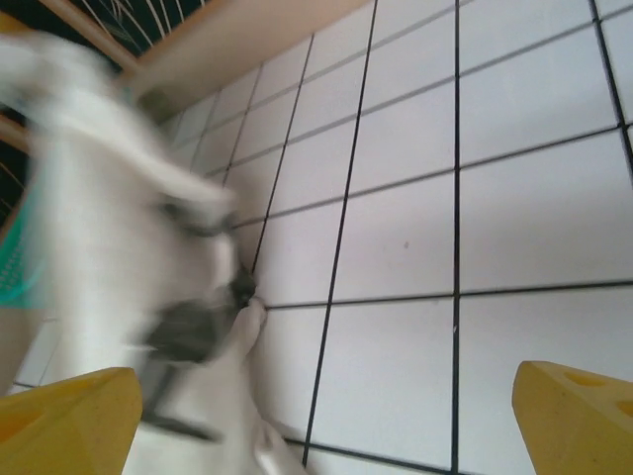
**From the camera, how far is point [217, 330]? Tell me briefly.**
About 11.7 in from the camera.

**What is the depth value of point [331, 399]? Tell me briefly.**
About 10.5 in from the camera.

**depth of point [615, 56]
Answer in a sentence.**
Its depth is about 10.1 in.

